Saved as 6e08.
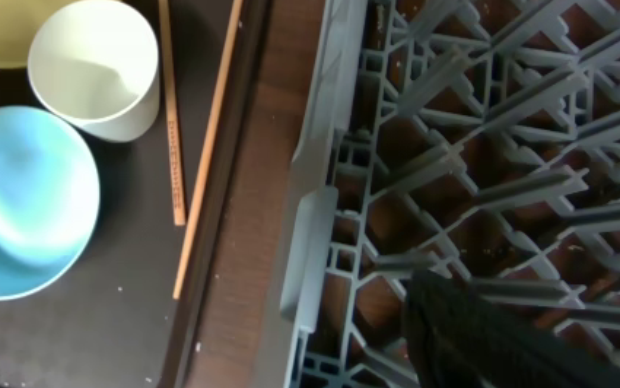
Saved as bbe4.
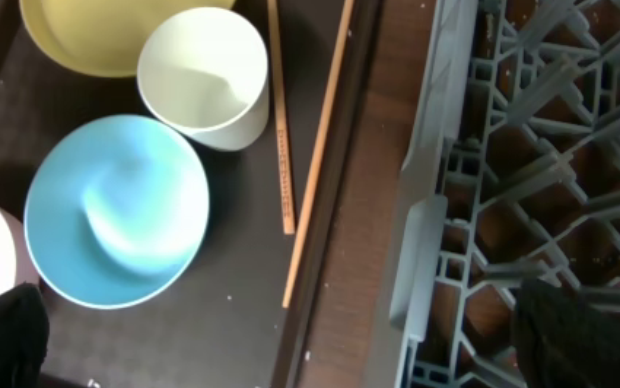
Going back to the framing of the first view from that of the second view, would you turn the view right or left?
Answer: right
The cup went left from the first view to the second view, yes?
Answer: no
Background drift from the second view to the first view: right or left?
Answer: left
